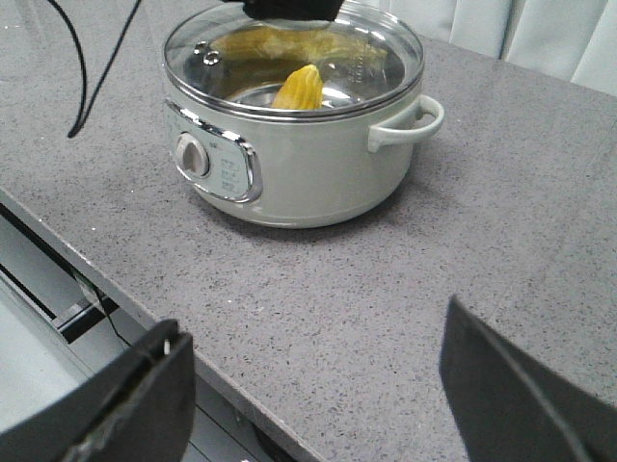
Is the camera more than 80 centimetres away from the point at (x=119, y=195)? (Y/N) N
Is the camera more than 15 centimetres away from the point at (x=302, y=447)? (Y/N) Y
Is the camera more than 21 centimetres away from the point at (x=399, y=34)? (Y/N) Y
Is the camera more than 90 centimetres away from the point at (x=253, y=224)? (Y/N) N
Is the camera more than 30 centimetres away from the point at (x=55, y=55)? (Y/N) Y
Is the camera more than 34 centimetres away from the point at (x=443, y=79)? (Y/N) Y
